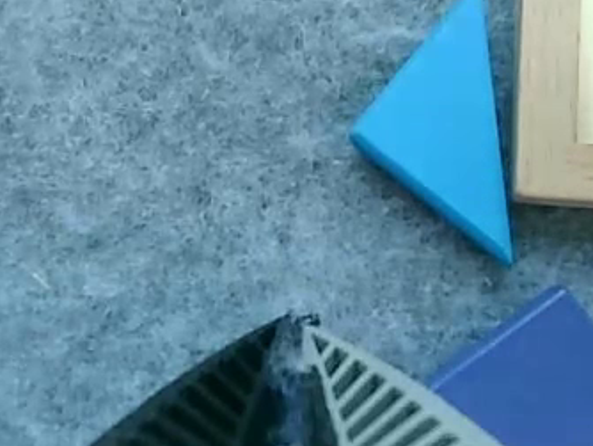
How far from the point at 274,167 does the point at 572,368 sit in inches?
2.30

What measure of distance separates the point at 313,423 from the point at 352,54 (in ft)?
0.210

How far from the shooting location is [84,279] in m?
0.140

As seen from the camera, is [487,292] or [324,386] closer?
[324,386]

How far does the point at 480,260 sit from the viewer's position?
0.132m

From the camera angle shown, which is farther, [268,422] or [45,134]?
[45,134]

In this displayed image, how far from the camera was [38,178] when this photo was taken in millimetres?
143

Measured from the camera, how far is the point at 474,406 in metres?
0.119

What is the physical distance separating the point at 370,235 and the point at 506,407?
0.036 metres

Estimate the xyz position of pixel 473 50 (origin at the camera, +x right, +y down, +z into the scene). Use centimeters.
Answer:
(2.8, -2.8, 12.7)

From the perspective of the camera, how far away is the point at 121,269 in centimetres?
14.0

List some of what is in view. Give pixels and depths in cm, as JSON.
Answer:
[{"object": "dark blue triangle", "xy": [577, 411], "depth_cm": 11.7}, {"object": "light blue triangle", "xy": [446, 135], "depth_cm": 12.6}]

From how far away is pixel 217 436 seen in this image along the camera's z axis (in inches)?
3.97

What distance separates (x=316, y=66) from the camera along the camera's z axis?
0.139 metres

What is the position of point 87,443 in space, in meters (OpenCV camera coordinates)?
(-0.035, 0.037, 0.137)

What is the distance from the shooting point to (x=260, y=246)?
0.137 metres

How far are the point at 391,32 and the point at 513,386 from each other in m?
0.063
